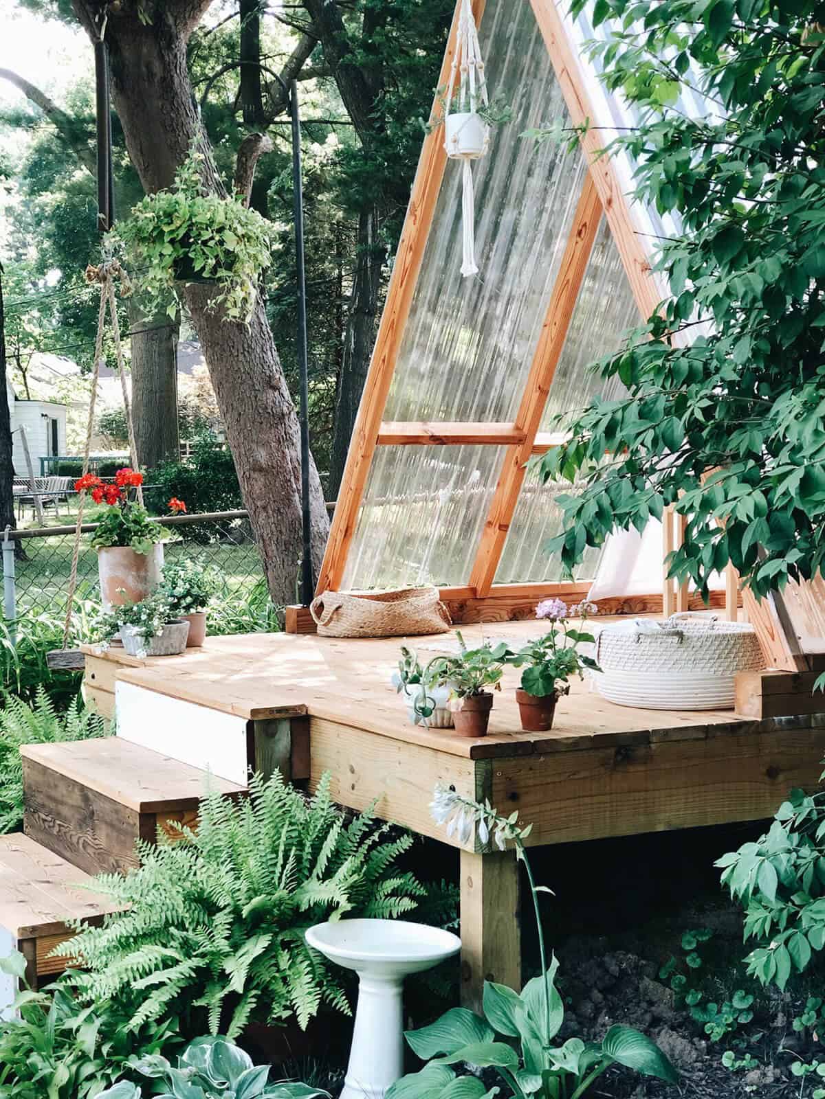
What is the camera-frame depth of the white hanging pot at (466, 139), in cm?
424.2
